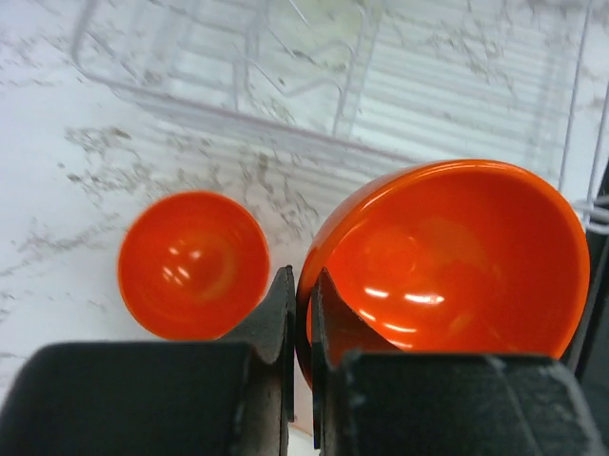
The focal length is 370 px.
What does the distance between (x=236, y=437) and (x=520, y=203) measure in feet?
0.443

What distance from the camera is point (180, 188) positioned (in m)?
0.339

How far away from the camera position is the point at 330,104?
35.2 cm

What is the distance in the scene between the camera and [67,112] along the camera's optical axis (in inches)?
13.67

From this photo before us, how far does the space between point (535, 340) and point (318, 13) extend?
34.5cm

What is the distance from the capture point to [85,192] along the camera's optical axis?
13.29 inches

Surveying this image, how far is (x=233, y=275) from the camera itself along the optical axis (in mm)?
300

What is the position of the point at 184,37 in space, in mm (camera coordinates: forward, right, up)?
(359, -122, 187)

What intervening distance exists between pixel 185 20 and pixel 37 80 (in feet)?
0.496

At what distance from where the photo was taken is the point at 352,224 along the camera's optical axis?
0.371ft

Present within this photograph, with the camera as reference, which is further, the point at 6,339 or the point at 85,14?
the point at 85,14

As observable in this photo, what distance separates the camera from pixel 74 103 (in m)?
0.349

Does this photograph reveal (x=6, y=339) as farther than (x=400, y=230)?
Yes

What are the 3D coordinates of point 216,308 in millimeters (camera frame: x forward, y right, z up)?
(292, -73, -62)

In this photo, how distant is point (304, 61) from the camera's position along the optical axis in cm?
35.8

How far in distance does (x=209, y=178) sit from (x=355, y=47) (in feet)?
0.619

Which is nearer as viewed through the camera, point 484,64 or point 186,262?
point 186,262

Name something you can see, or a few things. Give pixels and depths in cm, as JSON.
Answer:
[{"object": "red-orange bowl", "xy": [447, 266], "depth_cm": 17.2}]
